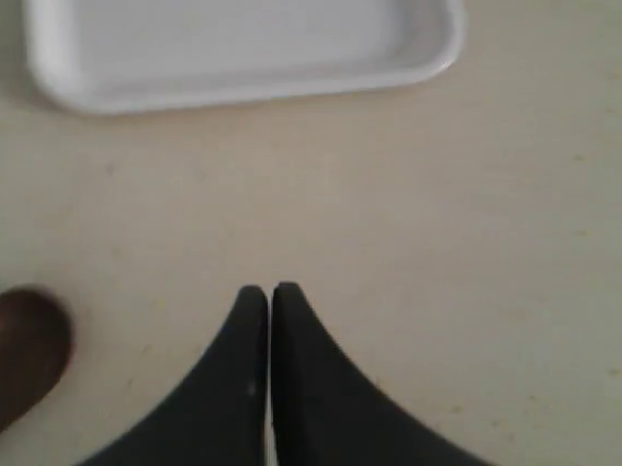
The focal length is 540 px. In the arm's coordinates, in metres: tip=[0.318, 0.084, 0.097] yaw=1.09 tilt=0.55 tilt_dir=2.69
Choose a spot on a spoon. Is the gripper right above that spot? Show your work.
Spoon: at (19, 350)
Going straight down, the gripper lands at: (266, 305)
Offset right in the picture: about -0.094 m
Offset up in the picture: about -0.017 m
Picture right, in the arm's axes = (cos(yaw), sin(yaw)) = (cos(1.09), sin(1.09)) = (0.462, 0.887)
Picture up, in the arm's axes = (-sin(yaw), cos(yaw)) = (-0.887, 0.462)
Move = offset right * picture right + offset up * picture up = -0.094 * (0.462, 0.887) + (-0.017) * (-0.887, 0.462) = (-0.028, -0.091) m
Target = tip + move = (0.318, 0.084) + (-0.028, -0.091) = (0.290, -0.007) m
Distance to move = sqrt((-0.028)^2 + (-0.091)^2) = 0.095 m
Lined up (within 0.02 m)? 0.095 >= 0.02, so no
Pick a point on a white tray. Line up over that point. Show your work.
White tray: at (143, 24)
Going straight down, the gripper lands at: (266, 305)
Offset right in the picture: about -0.060 m
Offset up in the picture: about 0.126 m
Picture right, in the arm's axes = (cos(yaw), sin(yaw)) = (cos(1.09), sin(1.09)) = (0.462, 0.887)
Picture up, in the arm's axes = (-sin(yaw), cos(yaw)) = (-0.887, 0.462)
Move = offset right * picture right + offset up * picture up = -0.060 * (0.462, 0.887) + 0.126 * (-0.887, 0.462) = (-0.139, 0.005) m
Target = tip + move = (0.318, 0.084) + (-0.139, 0.005) = (0.179, 0.089) m
Distance to move = sqrt((-0.139)^2 + 0.005^2) = 0.139 m
Lined up already (within 0.02 m)? 0.139 >= 0.02, so no
